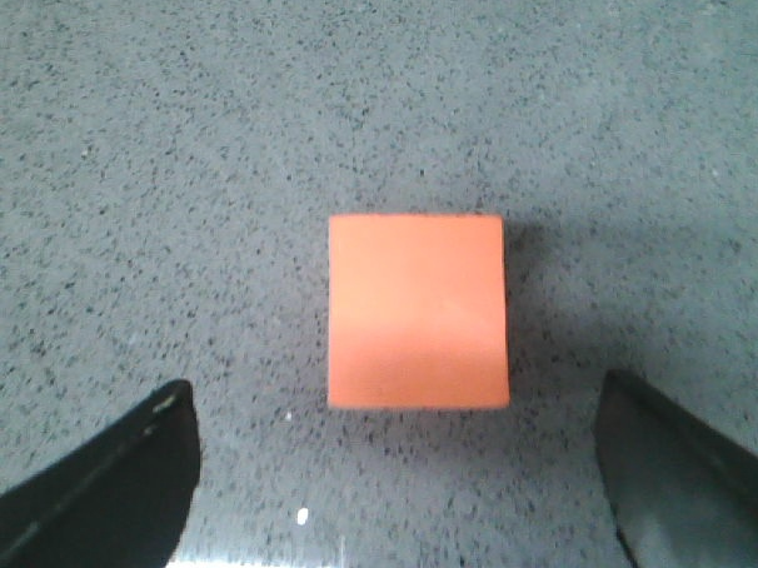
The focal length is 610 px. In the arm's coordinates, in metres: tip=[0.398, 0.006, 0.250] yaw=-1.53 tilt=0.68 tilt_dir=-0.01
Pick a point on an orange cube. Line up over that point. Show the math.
Orange cube: at (418, 289)
Going straight down, the gripper lands at: (397, 440)
Gap right in the picture ~ 0.006 m
Gap up in the picture ~ 0.047 m
Picture right, in the arm's axes = (cos(yaw), sin(yaw)) = (cos(-1.53), sin(-1.53)) = (0.041, -0.999)
Picture up, in the arm's axes = (-sin(yaw), cos(yaw)) = (0.999, 0.041)
Move = gap right * picture right + gap up * picture up = 0.006 * (0.041, -0.999) + 0.047 * (0.999, 0.041) = (0.047, -0.004) m
Target = tip + move = (0.398, 0.006) + (0.047, -0.004) = (0.445, 0.002) m
Length of the move = sqrt(0.047**2 + (-0.004)**2) = 0.047 m
Lined up before the move (within 0.02 m)? 0.047 >= 0.02, so no
